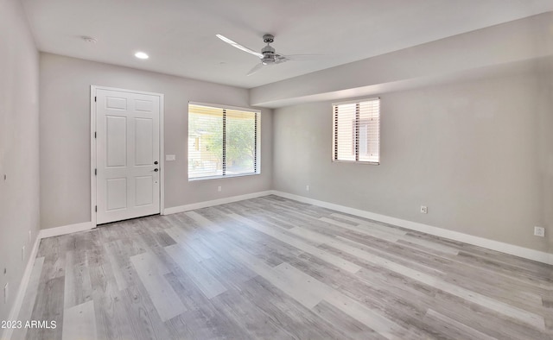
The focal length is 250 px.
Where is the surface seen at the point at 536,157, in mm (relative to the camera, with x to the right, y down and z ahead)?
(3266, -158, 3137)

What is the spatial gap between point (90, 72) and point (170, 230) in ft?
9.53

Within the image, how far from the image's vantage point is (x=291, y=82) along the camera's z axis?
16.9ft

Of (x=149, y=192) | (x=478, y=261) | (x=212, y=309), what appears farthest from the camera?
(x=149, y=192)

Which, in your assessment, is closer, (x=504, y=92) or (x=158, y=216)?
(x=504, y=92)

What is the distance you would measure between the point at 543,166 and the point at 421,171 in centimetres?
138

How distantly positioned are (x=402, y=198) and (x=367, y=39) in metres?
2.67

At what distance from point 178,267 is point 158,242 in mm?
924

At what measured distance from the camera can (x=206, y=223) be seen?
4.45 m

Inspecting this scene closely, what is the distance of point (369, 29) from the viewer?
116 inches

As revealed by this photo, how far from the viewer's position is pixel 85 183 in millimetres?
4113

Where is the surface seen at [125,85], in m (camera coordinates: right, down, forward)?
(-2.68, -1.51, 4.43)

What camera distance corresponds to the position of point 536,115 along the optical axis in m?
3.11

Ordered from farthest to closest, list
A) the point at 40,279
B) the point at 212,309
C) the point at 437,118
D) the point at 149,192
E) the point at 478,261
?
the point at 149,192
the point at 437,118
the point at 478,261
the point at 40,279
the point at 212,309

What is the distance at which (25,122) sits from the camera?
2695 millimetres

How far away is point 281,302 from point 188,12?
119 inches

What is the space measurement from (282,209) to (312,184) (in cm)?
99

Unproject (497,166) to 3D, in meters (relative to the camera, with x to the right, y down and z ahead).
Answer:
(3.02, -0.05, 3.41)

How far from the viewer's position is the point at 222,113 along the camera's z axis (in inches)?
231

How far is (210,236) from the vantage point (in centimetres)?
387

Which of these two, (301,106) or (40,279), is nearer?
(40,279)

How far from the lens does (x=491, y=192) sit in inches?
137

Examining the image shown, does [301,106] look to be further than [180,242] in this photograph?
Yes
